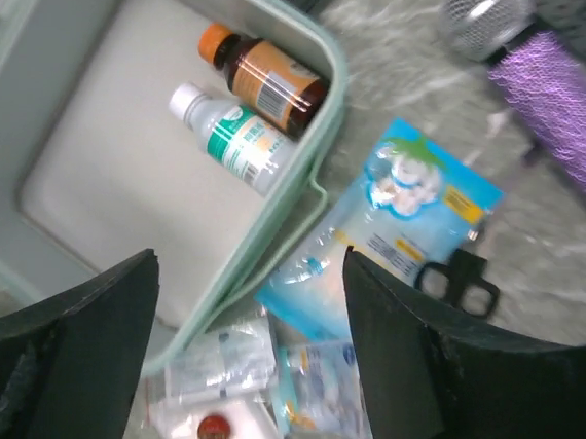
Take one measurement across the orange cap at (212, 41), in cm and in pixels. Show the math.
Physical span ≈ 2.6 cm
Opposite edges: (202, 56), (223, 26)
Apparent span = √((223 - 202)² + (56 - 26)²) = 37 px
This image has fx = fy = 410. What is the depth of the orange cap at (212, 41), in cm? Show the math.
Depth = focal length · physical span / apparent span = 410 · 2.6 / 37 = 28.8 cm
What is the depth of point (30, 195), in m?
0.365
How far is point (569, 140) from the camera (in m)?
0.257
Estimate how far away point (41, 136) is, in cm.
35.7
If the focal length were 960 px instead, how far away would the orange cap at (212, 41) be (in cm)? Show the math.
Depth = focal length · physical span / apparent span = 960 · 2.6 / 37 = 67.5 cm
